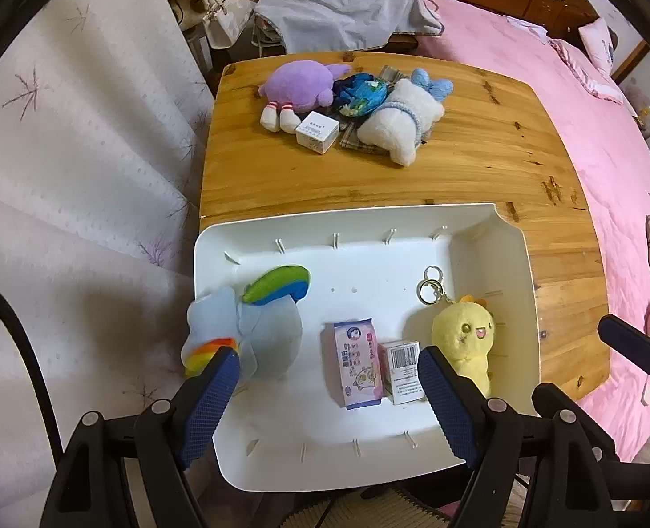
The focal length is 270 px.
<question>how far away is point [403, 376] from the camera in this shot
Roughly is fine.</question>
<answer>23cm</answer>
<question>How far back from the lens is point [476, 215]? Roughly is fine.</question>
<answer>25cm</answer>
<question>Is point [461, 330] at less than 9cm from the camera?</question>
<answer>nope</answer>
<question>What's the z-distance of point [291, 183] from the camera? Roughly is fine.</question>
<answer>31cm</answer>
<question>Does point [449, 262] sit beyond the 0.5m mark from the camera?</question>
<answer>nope</answer>
